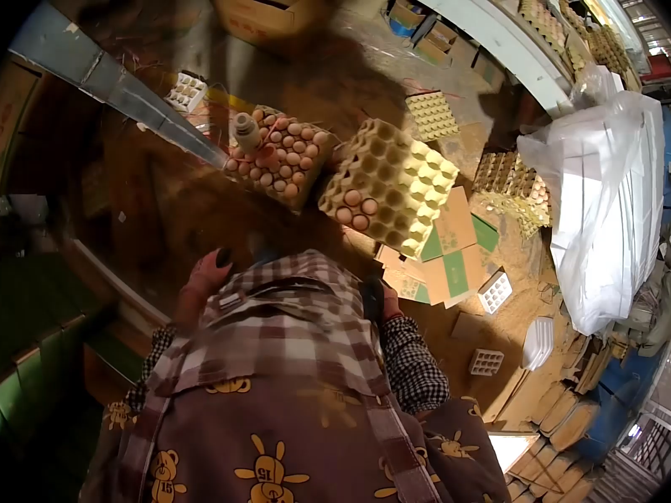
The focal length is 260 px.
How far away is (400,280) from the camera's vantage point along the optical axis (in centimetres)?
109.6

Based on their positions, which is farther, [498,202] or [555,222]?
[498,202]

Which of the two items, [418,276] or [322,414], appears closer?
[322,414]

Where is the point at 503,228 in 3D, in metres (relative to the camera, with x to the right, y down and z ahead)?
(1.117, -0.152, 1.449)

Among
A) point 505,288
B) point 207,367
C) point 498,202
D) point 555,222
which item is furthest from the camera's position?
point 505,288

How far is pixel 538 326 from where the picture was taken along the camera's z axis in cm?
155.9

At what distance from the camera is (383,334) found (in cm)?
48.4

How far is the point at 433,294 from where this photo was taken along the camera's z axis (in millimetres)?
964

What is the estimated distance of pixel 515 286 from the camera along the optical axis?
59.75 inches

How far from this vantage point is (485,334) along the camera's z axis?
1509 millimetres

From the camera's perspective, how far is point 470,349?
4.971ft

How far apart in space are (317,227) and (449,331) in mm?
1063

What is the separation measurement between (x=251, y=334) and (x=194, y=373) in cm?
7.2

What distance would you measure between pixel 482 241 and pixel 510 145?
0.813 m

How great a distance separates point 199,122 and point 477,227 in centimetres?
160.5

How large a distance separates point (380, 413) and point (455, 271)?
903 mm

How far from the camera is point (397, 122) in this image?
4.096 ft

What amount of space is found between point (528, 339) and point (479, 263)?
4.147ft

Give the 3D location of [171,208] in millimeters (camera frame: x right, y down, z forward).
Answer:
(-839, -220, 1110)

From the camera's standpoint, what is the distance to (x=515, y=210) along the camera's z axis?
3.703 ft

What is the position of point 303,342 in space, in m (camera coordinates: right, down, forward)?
(-0.030, 0.085, 0.228)

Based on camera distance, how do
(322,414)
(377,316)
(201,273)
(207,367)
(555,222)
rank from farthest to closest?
1. (555,222)
2. (377,316)
3. (201,273)
4. (207,367)
5. (322,414)
